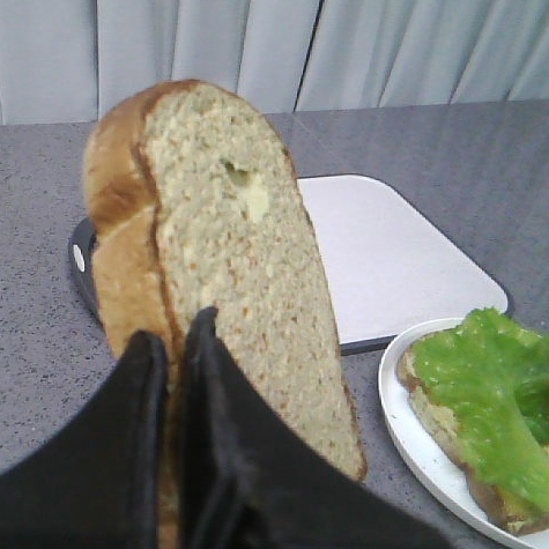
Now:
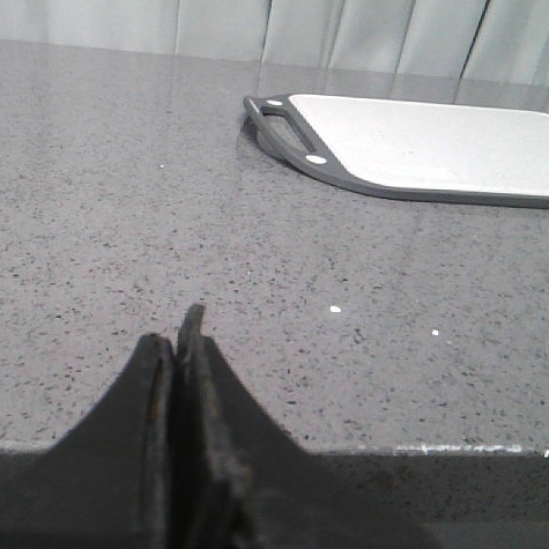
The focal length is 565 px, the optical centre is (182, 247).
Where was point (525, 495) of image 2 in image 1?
out of view
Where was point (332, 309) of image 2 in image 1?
out of view
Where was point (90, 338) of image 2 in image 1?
out of view
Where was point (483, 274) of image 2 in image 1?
hidden
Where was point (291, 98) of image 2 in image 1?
hidden
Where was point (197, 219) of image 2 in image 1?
hidden
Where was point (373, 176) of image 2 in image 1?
hidden
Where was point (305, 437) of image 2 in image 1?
out of view
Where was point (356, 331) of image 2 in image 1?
out of view
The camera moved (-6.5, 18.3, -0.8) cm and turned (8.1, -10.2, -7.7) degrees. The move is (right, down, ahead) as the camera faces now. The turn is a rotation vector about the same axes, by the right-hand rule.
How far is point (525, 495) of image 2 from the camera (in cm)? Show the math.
Match in image 1: out of view, so can't triangulate
Depth by eye ≈ 20.1 cm
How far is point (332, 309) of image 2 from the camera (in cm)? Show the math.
Match in image 1: out of view, so can't triangulate
Depth by eye ≈ 25.8 cm
